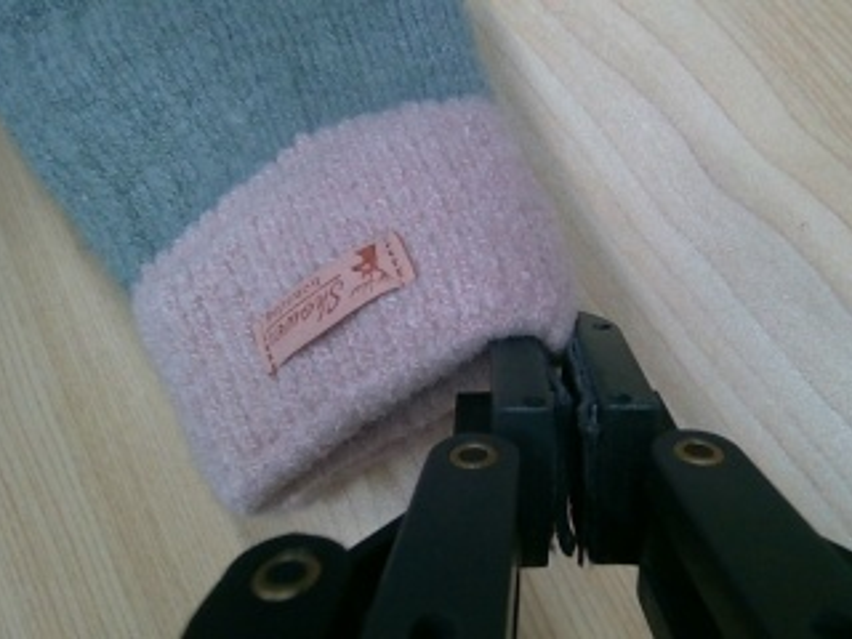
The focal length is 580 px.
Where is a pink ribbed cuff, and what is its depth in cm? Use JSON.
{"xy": [411, 171], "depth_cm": 11.3}
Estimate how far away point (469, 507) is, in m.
0.06
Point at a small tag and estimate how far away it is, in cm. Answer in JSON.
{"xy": [374, 272], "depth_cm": 9.7}
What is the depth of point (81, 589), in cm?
14.0
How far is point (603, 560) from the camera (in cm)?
7.7
